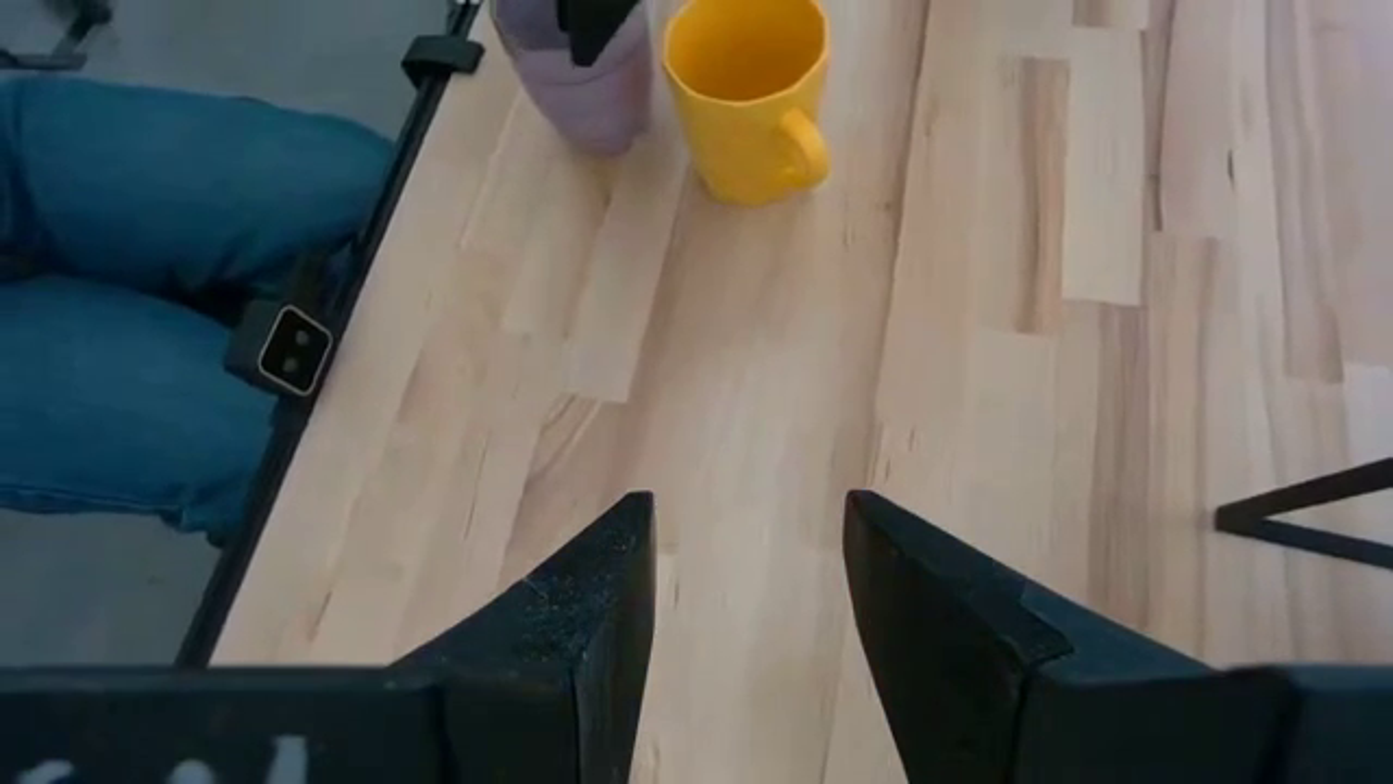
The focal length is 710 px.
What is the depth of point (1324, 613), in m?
0.324
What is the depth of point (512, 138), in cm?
49.3
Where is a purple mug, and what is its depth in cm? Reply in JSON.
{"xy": [593, 99], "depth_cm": 42.1}
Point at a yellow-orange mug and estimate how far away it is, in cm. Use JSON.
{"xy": [747, 44], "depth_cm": 41.6}
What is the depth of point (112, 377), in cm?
55.3
